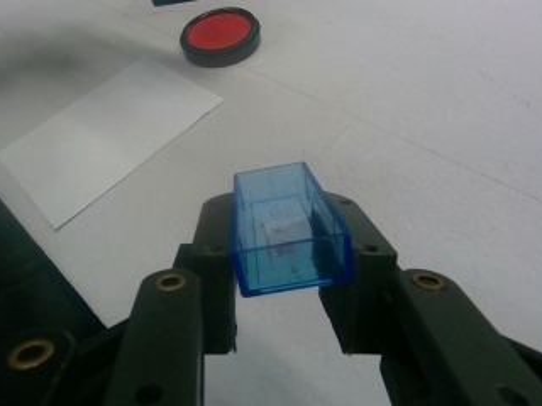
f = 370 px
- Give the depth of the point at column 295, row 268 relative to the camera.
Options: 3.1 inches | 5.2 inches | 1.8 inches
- 3.1 inches
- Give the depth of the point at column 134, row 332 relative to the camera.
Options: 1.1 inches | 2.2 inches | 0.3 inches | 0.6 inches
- 2.2 inches
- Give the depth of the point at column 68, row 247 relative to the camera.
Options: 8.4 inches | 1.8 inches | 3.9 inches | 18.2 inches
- 8.4 inches
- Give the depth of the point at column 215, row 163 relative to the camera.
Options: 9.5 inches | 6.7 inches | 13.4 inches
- 9.5 inches
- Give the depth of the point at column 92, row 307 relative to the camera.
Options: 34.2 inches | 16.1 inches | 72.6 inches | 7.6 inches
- 7.6 inches
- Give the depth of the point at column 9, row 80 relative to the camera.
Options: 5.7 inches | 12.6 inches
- 12.6 inches
